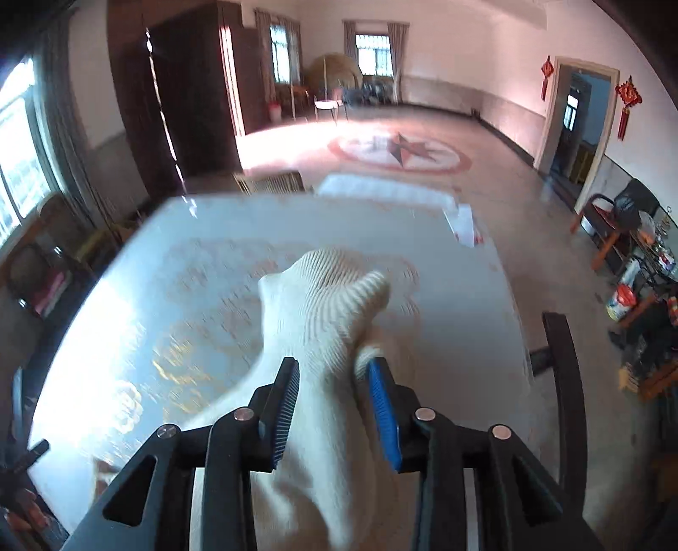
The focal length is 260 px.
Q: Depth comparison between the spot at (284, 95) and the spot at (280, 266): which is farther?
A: the spot at (284, 95)
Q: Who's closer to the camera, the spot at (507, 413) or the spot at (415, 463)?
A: the spot at (415, 463)
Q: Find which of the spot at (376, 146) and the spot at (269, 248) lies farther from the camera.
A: the spot at (376, 146)
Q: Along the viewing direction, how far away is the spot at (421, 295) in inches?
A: about 16.6in
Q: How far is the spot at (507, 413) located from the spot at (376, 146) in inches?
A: about 141.8in
